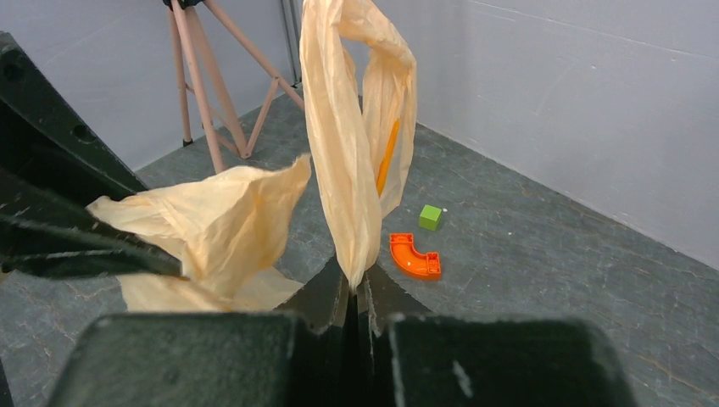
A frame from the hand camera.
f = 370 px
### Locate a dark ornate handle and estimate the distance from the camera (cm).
I'd need a view that shows the dark ornate handle, and this one doesn't.

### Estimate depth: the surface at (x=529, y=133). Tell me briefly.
It's about 55.8 cm away.

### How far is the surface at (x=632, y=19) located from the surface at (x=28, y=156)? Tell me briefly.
approx 54.0 cm

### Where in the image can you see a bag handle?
(x=348, y=162)

